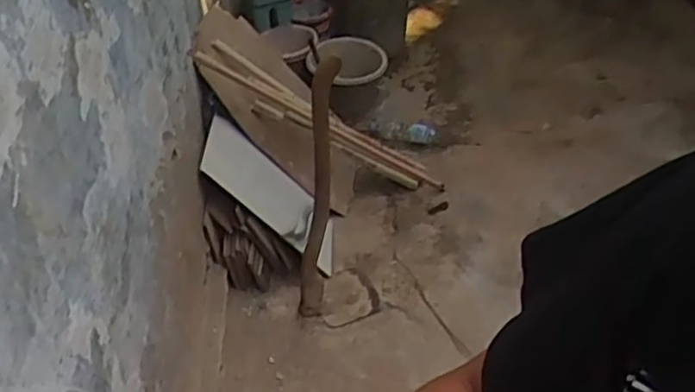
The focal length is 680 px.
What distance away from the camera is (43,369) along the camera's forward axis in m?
0.78

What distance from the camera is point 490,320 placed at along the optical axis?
2.01 metres

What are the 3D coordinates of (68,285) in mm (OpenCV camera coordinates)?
(-357, 114, 871)

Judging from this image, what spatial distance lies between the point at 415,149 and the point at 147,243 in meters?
1.46

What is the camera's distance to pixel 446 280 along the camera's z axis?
6.786ft

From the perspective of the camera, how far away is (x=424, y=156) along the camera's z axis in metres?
2.57

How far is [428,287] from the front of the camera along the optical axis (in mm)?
2034

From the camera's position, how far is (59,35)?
0.91 m

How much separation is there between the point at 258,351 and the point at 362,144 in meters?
0.87

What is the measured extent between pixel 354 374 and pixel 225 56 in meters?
0.98

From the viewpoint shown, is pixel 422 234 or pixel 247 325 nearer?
pixel 247 325

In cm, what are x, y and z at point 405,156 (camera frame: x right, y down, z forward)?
(21.5, -14.5, 251.9)

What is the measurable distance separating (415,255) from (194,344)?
0.83 m

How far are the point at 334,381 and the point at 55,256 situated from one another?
1094 mm

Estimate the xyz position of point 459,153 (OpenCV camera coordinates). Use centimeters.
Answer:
(44.4, -17.0, 270.5)

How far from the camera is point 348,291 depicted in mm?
2022

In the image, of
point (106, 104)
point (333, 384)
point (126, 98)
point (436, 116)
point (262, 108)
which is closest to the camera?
point (106, 104)

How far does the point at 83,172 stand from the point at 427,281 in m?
1.29

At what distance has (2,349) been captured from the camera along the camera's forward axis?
0.69 metres

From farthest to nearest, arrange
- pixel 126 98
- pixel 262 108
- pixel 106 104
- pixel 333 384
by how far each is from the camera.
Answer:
pixel 262 108 > pixel 333 384 > pixel 126 98 > pixel 106 104

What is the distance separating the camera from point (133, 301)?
1162 mm

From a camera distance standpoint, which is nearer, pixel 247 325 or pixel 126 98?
pixel 126 98

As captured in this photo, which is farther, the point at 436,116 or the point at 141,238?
the point at 436,116
